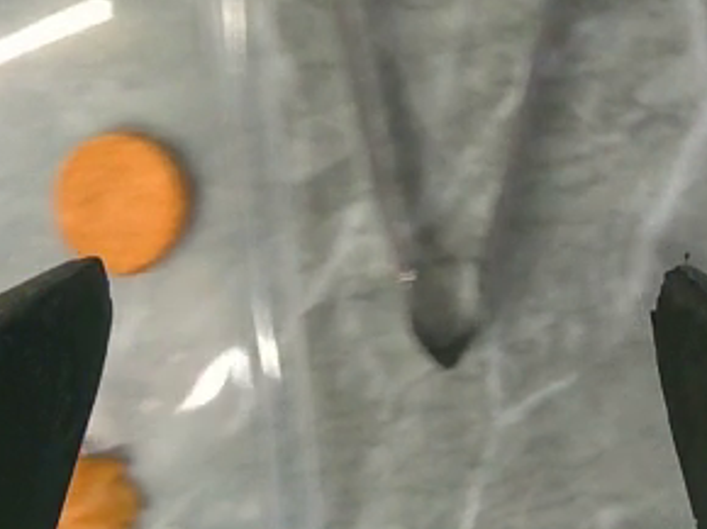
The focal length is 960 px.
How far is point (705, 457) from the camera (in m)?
0.123
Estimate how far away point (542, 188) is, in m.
0.289
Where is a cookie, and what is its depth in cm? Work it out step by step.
Position in the image: (120, 198)
Edges: (123, 130), (123, 274)
Apparent size = 274 - 130 = 144 px
True size ≈ 4.4 cm
Distance = focal length · true size / apparent size = 960 · 4.4 / 144 = 29.3 cm
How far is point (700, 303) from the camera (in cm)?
12.5
